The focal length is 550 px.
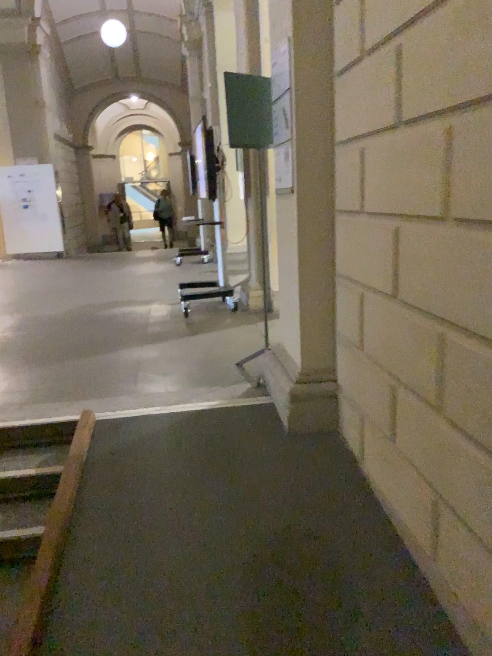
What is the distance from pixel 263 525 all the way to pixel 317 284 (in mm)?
1116

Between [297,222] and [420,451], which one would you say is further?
[297,222]

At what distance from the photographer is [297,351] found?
2.75 m

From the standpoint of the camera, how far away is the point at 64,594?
1816 millimetres

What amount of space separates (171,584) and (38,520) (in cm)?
97

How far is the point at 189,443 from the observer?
8.91 ft

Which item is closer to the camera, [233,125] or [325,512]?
[325,512]

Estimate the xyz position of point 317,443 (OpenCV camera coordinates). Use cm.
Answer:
(35, 59, 266)

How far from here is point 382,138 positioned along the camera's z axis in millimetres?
1861

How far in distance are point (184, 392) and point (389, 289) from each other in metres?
1.75

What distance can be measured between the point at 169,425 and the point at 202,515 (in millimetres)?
795

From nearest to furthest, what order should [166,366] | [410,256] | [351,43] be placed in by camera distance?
[410,256] → [351,43] → [166,366]

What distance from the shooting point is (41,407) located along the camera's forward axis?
3.23 meters

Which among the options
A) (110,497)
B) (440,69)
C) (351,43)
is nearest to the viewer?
(440,69)

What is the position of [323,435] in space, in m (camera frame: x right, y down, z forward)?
(0.39, 0.57, 2.72)

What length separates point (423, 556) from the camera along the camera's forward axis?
183cm

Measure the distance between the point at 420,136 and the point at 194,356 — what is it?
2715 millimetres

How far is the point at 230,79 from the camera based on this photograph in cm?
317

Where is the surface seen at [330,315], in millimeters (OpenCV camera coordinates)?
(415, -27, 2660)

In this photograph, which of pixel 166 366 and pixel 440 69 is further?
pixel 166 366

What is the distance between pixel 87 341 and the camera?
4.58 meters

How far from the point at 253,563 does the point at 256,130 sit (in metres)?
2.45

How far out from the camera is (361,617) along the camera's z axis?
5.52ft
